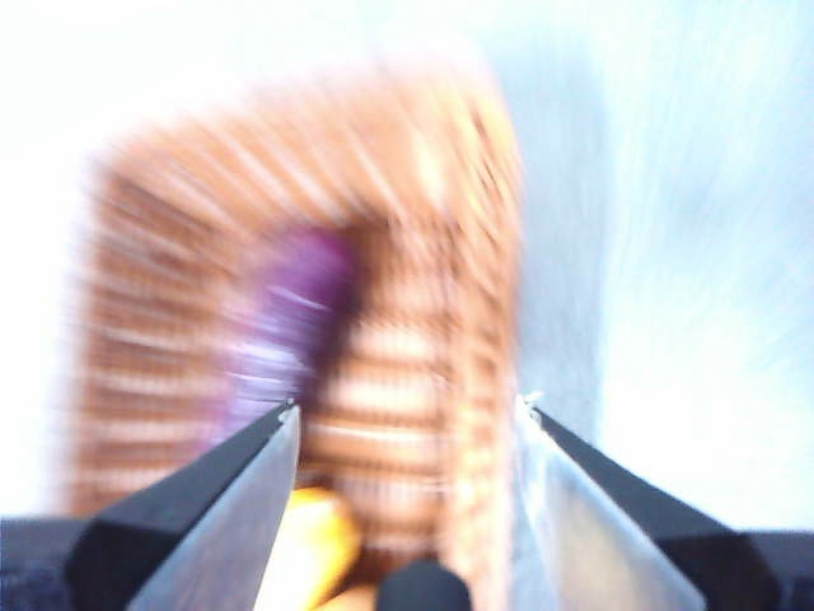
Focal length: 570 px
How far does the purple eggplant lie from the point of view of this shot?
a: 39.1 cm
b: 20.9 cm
b

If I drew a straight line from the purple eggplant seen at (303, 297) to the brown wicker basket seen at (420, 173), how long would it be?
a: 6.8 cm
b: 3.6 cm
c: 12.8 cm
a

